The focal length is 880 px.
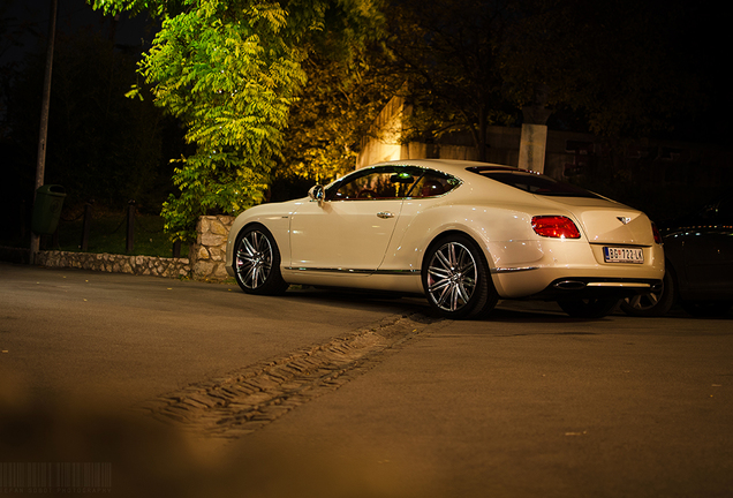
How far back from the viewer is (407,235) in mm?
8836

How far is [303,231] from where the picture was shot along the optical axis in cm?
998

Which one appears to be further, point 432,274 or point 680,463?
point 432,274

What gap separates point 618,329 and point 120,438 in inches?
214

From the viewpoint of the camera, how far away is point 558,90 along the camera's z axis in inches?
974

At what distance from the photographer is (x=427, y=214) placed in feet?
28.5

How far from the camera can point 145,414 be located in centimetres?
430

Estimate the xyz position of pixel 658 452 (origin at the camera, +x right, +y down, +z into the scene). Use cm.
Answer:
(129, 90, 387)

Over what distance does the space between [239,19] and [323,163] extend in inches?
922

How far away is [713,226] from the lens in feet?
30.6

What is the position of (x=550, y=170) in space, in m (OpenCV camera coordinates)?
(5.42, -2.33, 25.86)

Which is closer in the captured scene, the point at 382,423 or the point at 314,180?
the point at 382,423

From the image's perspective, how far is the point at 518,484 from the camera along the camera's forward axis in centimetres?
341

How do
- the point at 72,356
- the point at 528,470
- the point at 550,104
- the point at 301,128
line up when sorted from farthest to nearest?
the point at 301,128, the point at 550,104, the point at 72,356, the point at 528,470

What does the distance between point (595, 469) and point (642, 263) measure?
497 centimetres

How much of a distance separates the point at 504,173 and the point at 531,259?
139cm

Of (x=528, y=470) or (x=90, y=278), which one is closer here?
(x=528, y=470)

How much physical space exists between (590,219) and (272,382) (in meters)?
3.79

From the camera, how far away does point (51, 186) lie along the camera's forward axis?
18.3 m

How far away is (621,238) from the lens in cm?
808

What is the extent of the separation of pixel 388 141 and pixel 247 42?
53.3 ft

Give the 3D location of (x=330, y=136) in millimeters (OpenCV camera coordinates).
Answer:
(-1490, -4613, 36000)

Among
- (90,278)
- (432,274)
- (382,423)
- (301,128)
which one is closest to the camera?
(382,423)
